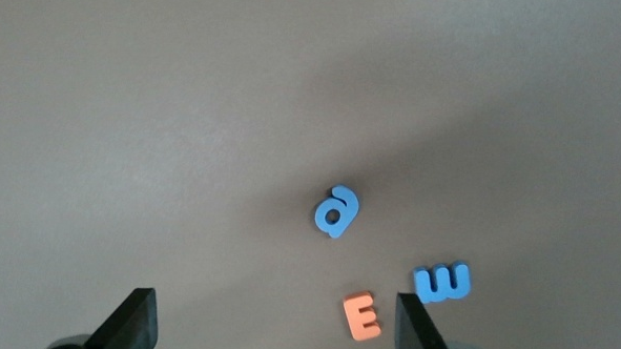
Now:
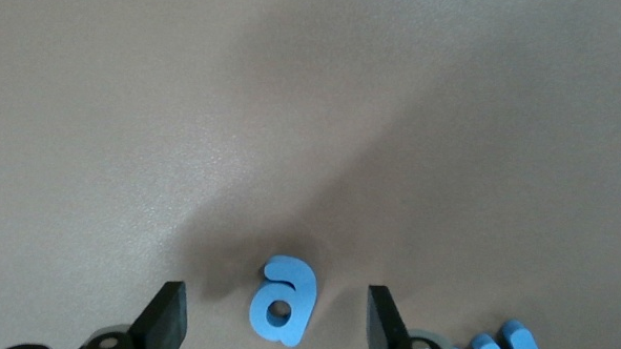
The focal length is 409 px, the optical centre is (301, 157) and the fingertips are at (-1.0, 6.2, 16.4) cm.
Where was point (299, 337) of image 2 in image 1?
[341, 234]
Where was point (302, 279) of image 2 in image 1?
[351, 200]
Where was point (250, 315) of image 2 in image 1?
[315, 215]
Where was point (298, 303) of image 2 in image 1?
[346, 213]
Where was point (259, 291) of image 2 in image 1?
[324, 202]
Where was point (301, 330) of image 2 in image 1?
[343, 229]
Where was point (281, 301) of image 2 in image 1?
[335, 210]
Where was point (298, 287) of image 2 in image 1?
[348, 204]
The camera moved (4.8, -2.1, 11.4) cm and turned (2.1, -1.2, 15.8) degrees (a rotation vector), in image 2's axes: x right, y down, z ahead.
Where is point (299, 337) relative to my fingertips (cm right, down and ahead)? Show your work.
Same point in image 1: (341, 234)
Lens distortion: small
With the camera's turn undone = (341, 234) rotated by (-2.1, 1.2, -15.8) degrees = (372, 235)
Disparity in y = 235 − 337 = -102 px
Pixels from centre = 235 − 157 = 78 px
Depth = (focal length × move down − pixels from centre × move ahead) ÷ disparity = (409 × (-2.1) − 78 × 11.4) ÷ (-102) = (-858.9 − 889.2) ÷ (-102) = -1748.1 ÷ (-102) = 17.1 cm
Right of the camera = (x − centre x) × depth ÷ focal length = (299 − 301) × 17.1 ÷ 409 = -0.1 cm
Down from the camera = (y − centre y) × depth ÷ focal length = (337 − 157) × 17.1 ÷ 409 = 7.5 cm
Offset = (right, down, depth) − fingertips = (-0.1, 7.5, 17.1) − (-1.0, 6.2, 16.4) = (0.9, 1.3, 0.7) cm
Would closing now pinch that exact spot? maybe
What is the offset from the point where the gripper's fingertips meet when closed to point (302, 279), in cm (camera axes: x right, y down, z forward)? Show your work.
Same point in image 1: (351, 200)
Lens distortion: small
With the camera's turn undone = (351, 200) rotated by (-2.1, 1.2, -15.8) degrees = (372, 199)
Disparity in y = 199 − 279 = -80 px
Pixels from centre = 199 − 157 = 42 px
Depth = (focal length × move down − pixels from centre × move ahead) ÷ disparity = (409 × (-2.1) − 42 × 11.4) ÷ (-80) = (-858.9 − 478.8) ÷ (-80) = -1337.7 ÷ (-80) = 16.7 cm
Right of the camera = (x − centre x) × depth ÷ focal length = (302 − 301) × 16.7 ÷ 409 = 0.0 cm
Down from the camera = (y − centre y) × depth ÷ focal length = (279 − 157) × 16.7 ÷ 409 = 5.0 cm
Offset = (right, down, depth) − fingertips = (0.0, 5.0, 16.7) − (-1.0, 6.2, 16.4) = (1.0, -1.2, 0.3) cm
Would closing now pinch that exact spot? maybe
